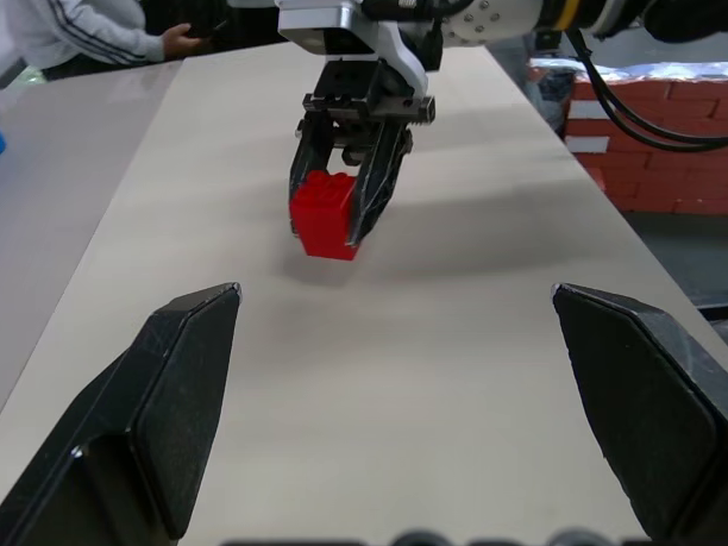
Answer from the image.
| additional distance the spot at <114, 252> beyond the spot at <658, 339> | 27.4 centimetres |
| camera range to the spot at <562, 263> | 28.2 centimetres |
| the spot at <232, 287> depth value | 9.8 centimetres |
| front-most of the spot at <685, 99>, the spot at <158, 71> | the spot at <158, 71> |
